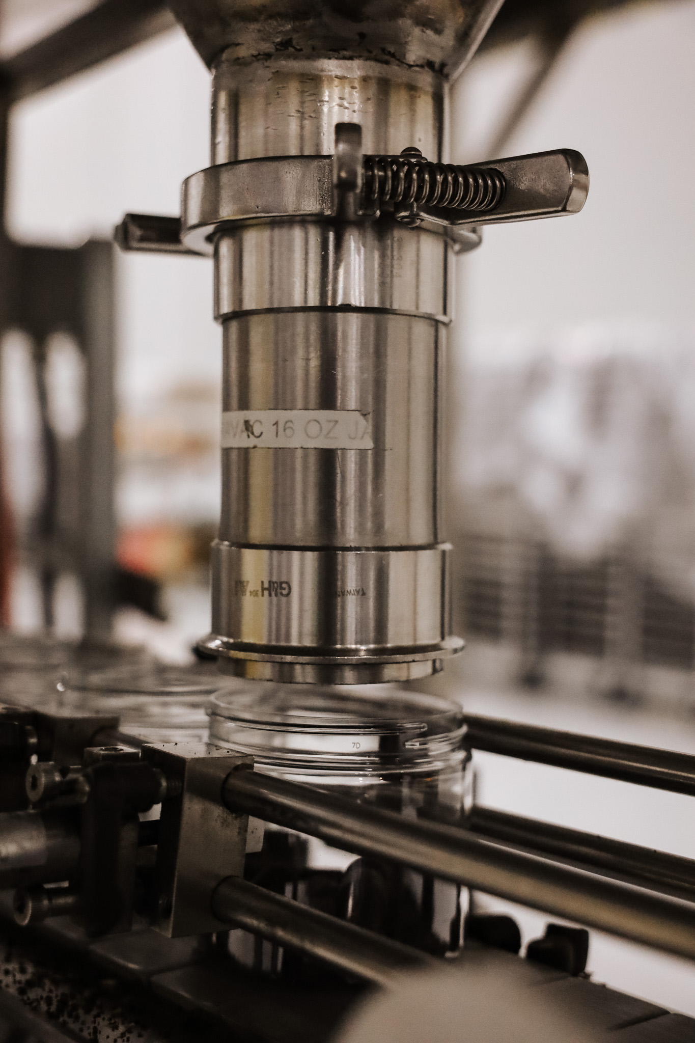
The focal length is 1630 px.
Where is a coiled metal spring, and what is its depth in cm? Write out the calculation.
Location: (431, 184)
Edges: (364, 175), (503, 192)
Size in pixels = sqrt((503 - 364)^2 + (192 - 175)^2) = 140 px
True size: about 4.4 cm
Distance from the camera = focal length * true size / size in pixels = 1630 * 4.4 / 140 = 51.2 cm
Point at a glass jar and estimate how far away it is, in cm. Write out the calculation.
Location: (360, 770)
Edges: (322, 688), (389, 937)
Size in pixels = sqrt((389 - 322)^2 + (937 - 688)^2) = 258 px
True size: about 8.8 cm
Distance from the camera = focal length * true size / size in pixels = 1630 * 8.8 / 258 = 55.6 cm
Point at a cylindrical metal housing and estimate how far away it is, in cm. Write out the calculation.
Location: (329, 391)
Edges: (319, 57), (334, 678)
Size in pixels = sqrt((334 - 319)^2 + (678 - 57)^2) = 621 px
True size: about 21.0 cm
Distance from the camera = focal length * true size / size in pixels = 1630 * 21.0 / 621 = 55.1 cm
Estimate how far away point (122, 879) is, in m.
0.511
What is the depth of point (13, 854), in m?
0.494
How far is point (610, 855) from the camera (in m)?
0.533
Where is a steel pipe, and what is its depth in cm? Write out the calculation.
Location: (314, 932)
Edges: (214, 893), (435, 966)
Size in pixels = sqrt((435 - 214)^2 + (966 - 893)^2) = 233 px
True size: about 6.9 cm
Distance from the camera = focal length * true size / size in pixels = 1630 * 6.9 / 233 = 48.3 cm
